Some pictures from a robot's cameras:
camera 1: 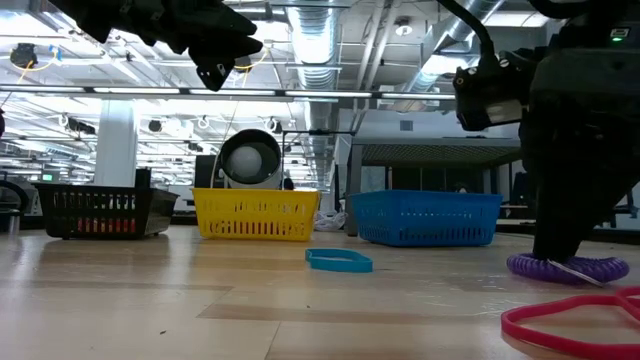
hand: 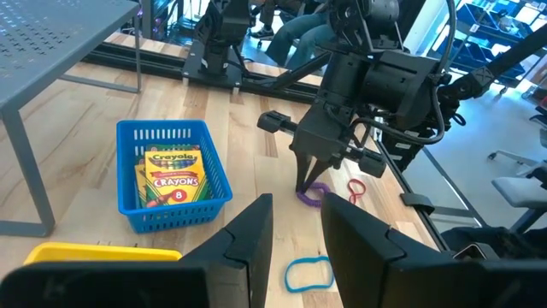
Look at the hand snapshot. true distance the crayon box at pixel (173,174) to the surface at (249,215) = 283 millimetres
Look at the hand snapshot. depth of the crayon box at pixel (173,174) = 340 millimetres
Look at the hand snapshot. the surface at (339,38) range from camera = 320 millimetres
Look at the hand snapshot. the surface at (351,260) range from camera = 76 millimetres
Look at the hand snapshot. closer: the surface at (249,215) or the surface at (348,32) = the surface at (249,215)
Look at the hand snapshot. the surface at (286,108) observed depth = 621 millimetres
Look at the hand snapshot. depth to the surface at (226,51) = 577 millimetres
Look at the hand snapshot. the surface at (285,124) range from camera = 397 millimetres
